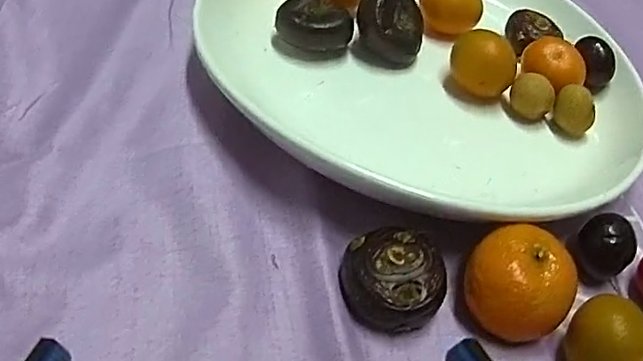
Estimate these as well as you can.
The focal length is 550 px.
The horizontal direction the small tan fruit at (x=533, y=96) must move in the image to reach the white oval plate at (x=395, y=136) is left.
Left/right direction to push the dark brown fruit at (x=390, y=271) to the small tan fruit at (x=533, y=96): right.
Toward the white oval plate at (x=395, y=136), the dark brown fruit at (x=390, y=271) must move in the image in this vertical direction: up.
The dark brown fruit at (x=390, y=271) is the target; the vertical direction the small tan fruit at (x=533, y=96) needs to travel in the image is down.
